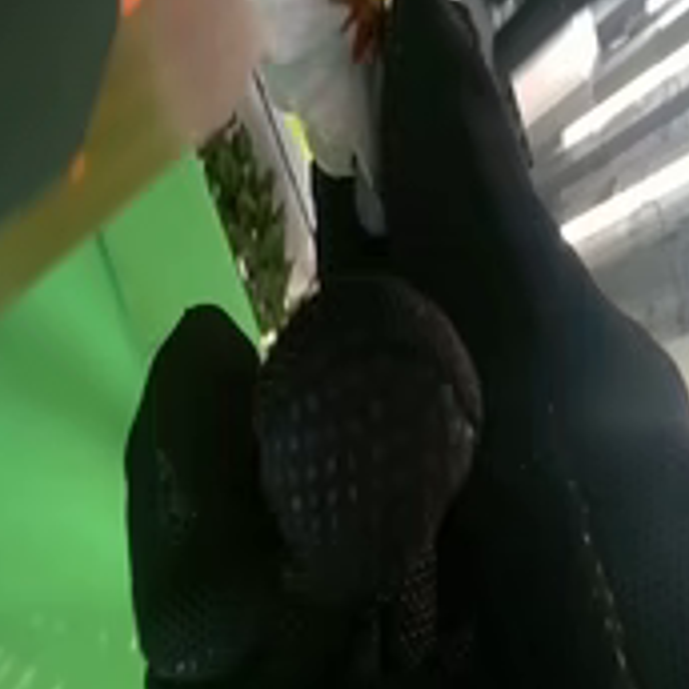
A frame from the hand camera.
From where this photo was taken, how far away is the surface at (42, 118)?
Answer: 25.8 centimetres
In this picture, how far from the camera is the surface at (2, 82)?
Answer: 21.2 centimetres
How far into the scene is the surface at (58, 54), counting from the camera?
Answer: 23.3 centimetres
If I'm looking through this camera, how far away is the surface at (62, 174)?
Answer: 32.7 centimetres
What is the depth value of the surface at (106, 390)?
Answer: 105.9 centimetres
